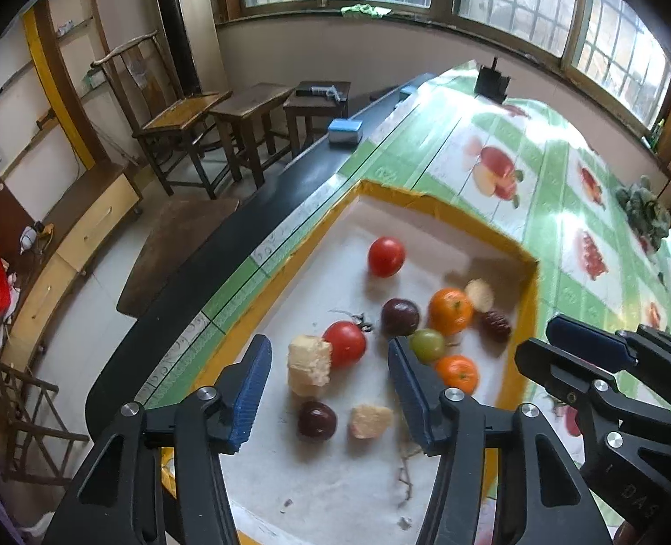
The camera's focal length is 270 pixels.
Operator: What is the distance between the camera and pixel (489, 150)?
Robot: 0.290 metres.
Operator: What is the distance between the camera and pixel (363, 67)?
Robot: 1.094 metres.
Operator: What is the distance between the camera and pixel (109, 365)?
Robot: 0.183 metres.
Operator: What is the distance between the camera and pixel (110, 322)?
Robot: 0.967 metres.
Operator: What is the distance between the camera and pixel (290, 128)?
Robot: 1.149 metres.
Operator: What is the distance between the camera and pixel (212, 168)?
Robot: 1.495 metres.
